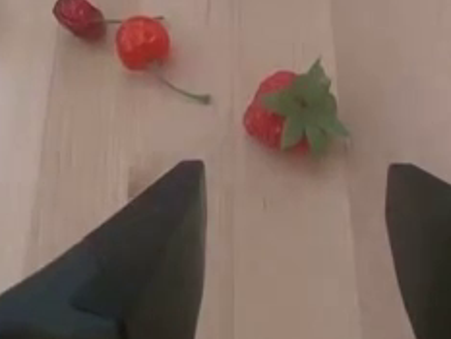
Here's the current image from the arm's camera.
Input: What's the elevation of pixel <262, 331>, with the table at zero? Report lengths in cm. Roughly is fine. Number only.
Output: 0
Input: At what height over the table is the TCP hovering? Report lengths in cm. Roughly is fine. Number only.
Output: 13
